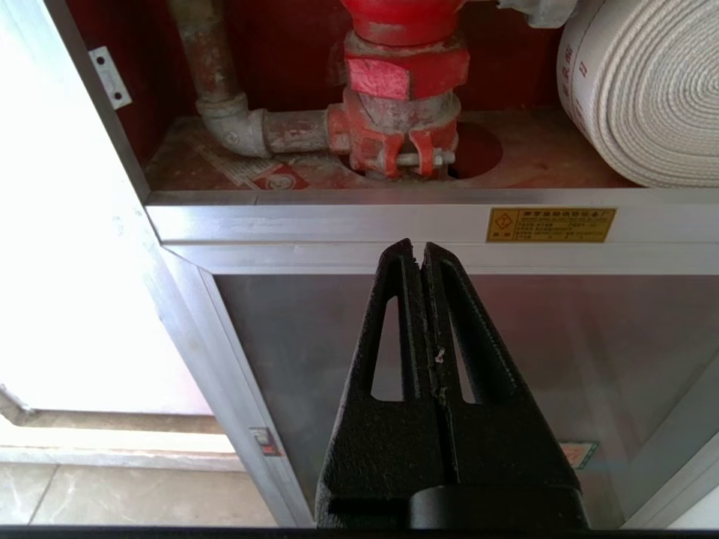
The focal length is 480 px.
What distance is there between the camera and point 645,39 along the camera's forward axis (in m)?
0.288

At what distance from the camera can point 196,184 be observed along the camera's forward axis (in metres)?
0.395

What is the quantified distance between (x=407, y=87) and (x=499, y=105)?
0.145 metres

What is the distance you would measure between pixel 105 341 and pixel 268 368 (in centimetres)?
51.5

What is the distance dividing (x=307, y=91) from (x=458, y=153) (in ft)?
0.475

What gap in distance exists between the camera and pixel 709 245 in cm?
35.2

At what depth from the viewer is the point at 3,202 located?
2.166 ft

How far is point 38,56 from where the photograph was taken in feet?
0.926

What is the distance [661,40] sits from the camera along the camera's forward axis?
0.287 m

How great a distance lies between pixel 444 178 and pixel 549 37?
0.150 m

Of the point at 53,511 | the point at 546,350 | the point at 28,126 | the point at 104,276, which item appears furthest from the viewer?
the point at 53,511

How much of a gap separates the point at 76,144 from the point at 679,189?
16.32 inches

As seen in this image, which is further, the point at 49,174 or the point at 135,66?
the point at 49,174

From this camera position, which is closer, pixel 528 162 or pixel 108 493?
pixel 528 162

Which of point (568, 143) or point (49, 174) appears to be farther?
point (49, 174)

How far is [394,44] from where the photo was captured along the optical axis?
0.317m

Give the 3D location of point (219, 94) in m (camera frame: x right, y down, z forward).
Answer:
(-0.108, -0.135, 0.377)

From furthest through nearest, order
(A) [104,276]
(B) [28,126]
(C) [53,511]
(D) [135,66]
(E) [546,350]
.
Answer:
(C) [53,511], (A) [104,276], (B) [28,126], (E) [546,350], (D) [135,66]

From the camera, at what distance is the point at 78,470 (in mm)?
1194

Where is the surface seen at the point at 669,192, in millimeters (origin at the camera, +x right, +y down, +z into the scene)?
(219, -55, 336)

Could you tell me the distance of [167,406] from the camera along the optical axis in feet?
3.432

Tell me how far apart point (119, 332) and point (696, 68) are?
0.875m

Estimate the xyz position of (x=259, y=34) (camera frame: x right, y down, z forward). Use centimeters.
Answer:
(-8.0, -18.9, 39.2)
